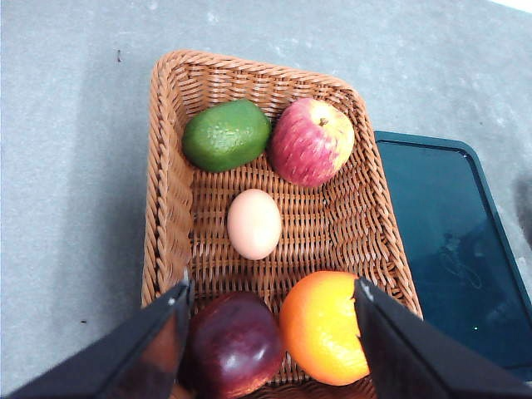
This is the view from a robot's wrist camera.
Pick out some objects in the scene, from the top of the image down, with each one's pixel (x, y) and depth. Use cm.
- green avocado: [227, 135]; 30.0 cm
- red apple: [312, 140]; 30.7 cm
- brown wicker basket: [348, 223]; 34.2 cm
- egg: [253, 223]; 29.2 cm
- dark teal tray: [469, 284]; 39.0 cm
- orange fruit: [319, 329]; 25.2 cm
- red apple: [233, 345]; 22.6 cm

